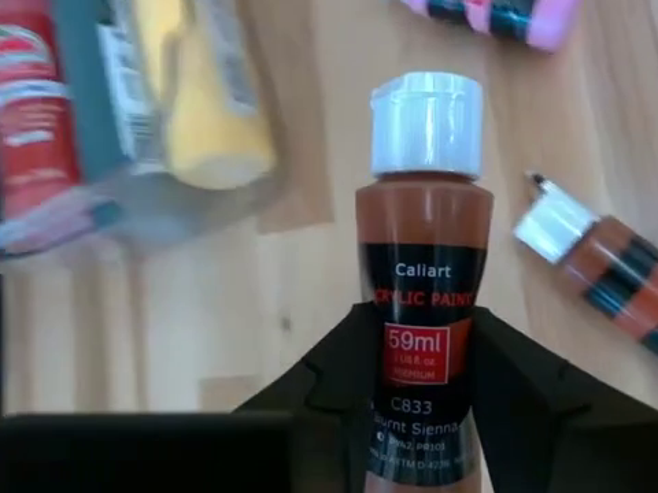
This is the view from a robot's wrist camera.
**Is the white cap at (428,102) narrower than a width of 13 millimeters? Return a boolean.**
False

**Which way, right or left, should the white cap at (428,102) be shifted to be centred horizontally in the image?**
Left

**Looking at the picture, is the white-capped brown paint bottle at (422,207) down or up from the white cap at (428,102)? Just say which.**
Down

